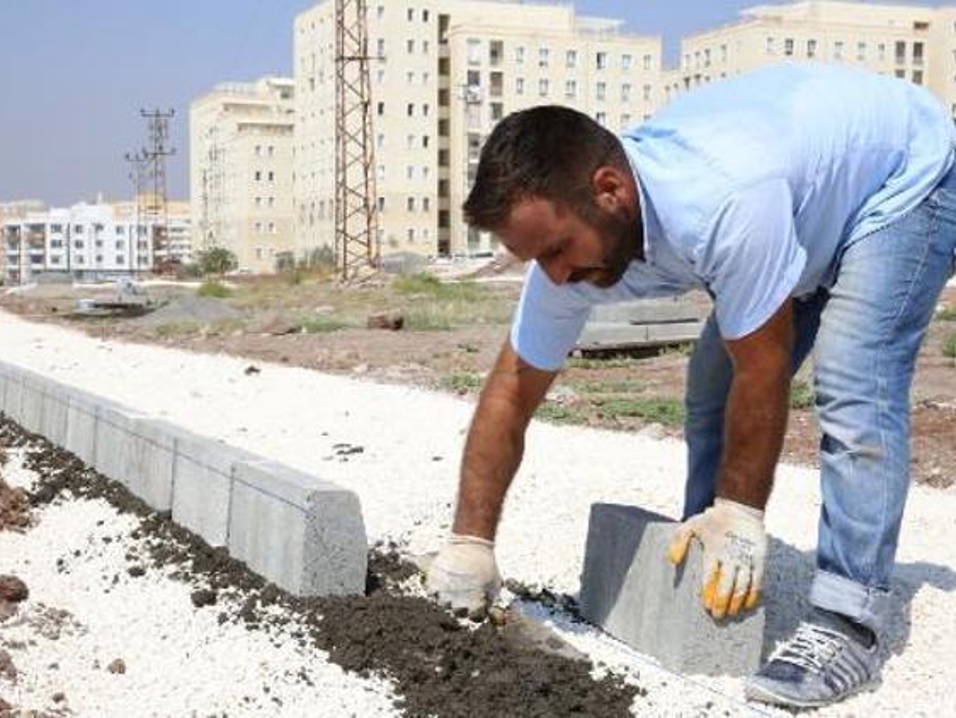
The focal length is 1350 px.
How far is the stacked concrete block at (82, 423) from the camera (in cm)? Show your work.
Edges: (82, 391), (78, 457)
True size ≈ 33.4 cm
Size in pixels = √((82 - 78)² + (457 - 391)²) = 66 px
Depth = focal length · true size / size in pixels = 1350 · 33.4 / 66 = 683.2 cm
